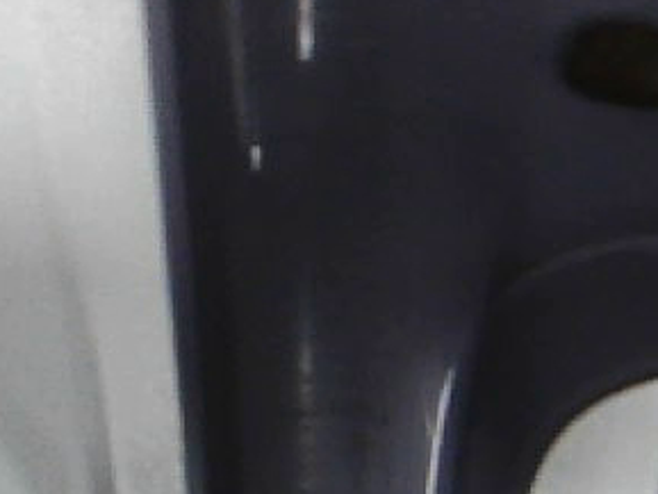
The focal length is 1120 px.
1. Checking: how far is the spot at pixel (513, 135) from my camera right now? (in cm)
11.4 cm
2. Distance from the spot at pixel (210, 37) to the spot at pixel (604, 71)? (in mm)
39 mm
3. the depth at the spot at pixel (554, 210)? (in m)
0.117 m
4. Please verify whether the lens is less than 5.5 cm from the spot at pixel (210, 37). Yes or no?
no
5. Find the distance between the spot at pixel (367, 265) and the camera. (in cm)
11.9 cm
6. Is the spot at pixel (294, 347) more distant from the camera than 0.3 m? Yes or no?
no
